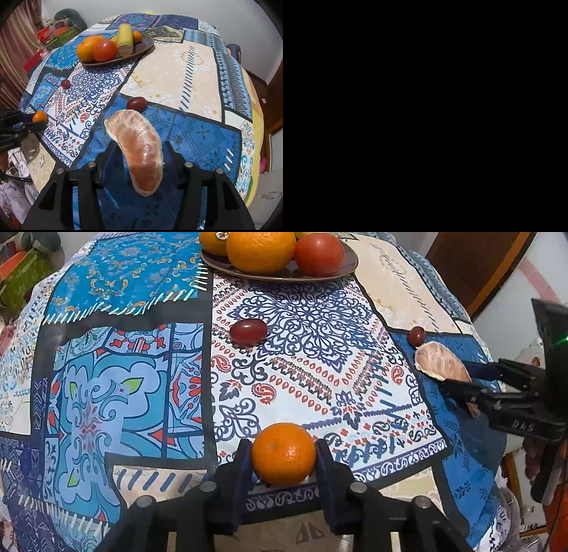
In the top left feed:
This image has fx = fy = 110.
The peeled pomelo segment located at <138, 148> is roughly 3.9 centimetres across.
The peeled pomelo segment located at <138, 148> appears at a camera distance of 10.2 centimetres.
